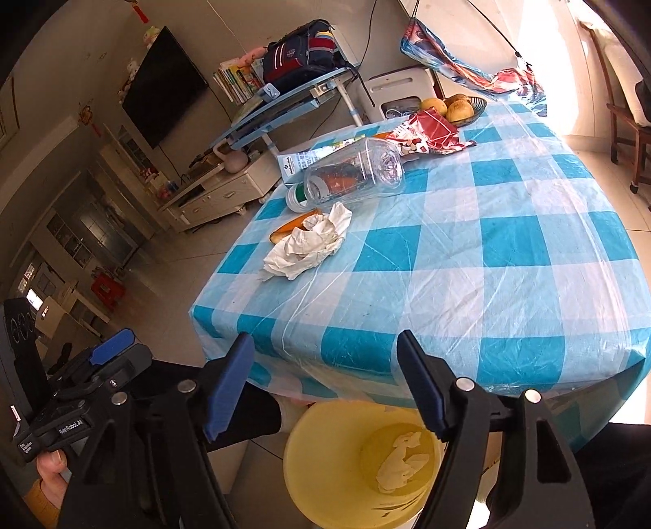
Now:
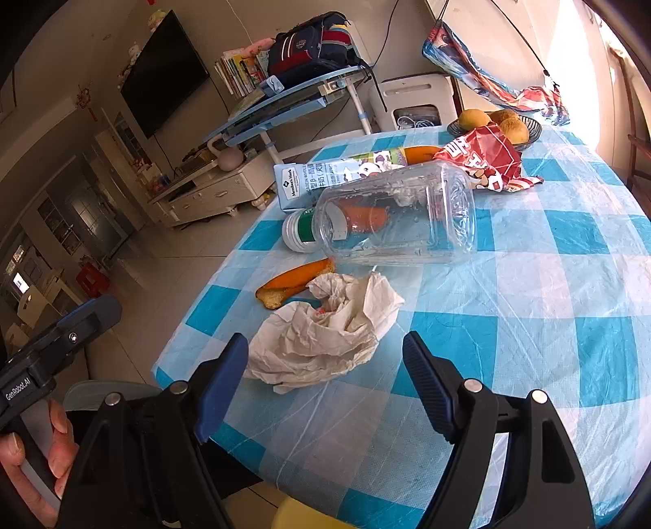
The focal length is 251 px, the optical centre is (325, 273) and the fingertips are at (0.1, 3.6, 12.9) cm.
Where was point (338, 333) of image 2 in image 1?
[317, 234]
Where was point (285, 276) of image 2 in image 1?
[288, 224]
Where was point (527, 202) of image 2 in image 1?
[459, 159]
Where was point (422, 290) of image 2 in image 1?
[375, 218]
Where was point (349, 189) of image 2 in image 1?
[320, 162]
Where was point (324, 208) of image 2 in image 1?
[310, 178]
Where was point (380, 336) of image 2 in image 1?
[340, 232]
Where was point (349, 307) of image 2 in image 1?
[324, 222]
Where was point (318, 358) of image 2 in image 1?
[308, 255]
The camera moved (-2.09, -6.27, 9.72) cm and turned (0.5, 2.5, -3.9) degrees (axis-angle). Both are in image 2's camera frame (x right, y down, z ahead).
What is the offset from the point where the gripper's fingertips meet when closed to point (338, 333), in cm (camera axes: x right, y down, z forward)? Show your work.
Match in image 1: (317, 234)
Lens distortion: small
Corrected for the turn = (317, 234) rotated by (-0.5, -2.5, 3.9) degrees = (309, 235)
Parallax in y = 235 - 333 = -98 px
Pixels from centre = 235 - 273 = -38 px
Depth = (focal length · move down - pixels from centre · move ahead) / parallax = (251 · (-6.27) - (-38) · 9.72) / (-98) = (-1573.77 - (-369.36)) / (-98) = -1204.41 / (-98) = 12.3 cm
Right of the camera = (x - centre x) · depth / focal length = (338 - 325) · 12.3 / 251 = 0.6 cm
Down from the camera = (y - centre y) · depth / focal length = (333 - 273) · 12.3 / 251 = 2.9 cm
From the fingertips = (right, down, depth) - fingertips = (0.6, 2.9, 12.3) - (0.1, 3.6, 12.9) = (0.5, -0.7, -0.6) cm
Between the fingers? yes
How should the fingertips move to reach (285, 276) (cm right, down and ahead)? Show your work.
Match in image 1: (288, 224)
Lens distortion: small
Corrected for the turn = (288, 224) rotated by (-0.5, -2.5, 3.9) degrees = (280, 223)
Parallax in y = 223 - 276 = -53 px
Pixels from centre = 223 - 273 = -50 px
Depth = (focal length · move down - pixels from centre · move ahead) / parallax = (251 · (-6.27) - (-50) · 9.72) / (-53) = (-1573.77 - (-486)) / (-53) = -1087.77 / (-53) = 20.5 cm
Right of the camera = (x - centre x) · depth / focal length = (285 - 325) · 20.5 / 251 = -3.3 cm
Down from the camera = (y - centre y) · depth / focal length = (276 - 273) · 20.5 / 251 = 0.2 cm
From the fingertips = (right, down, depth) - fingertips = (-3.3, 0.2, 20.5) - (0.1, 3.6, 12.9) = (-3.4, -3.4, 7.6) cm
Between the fingers? no
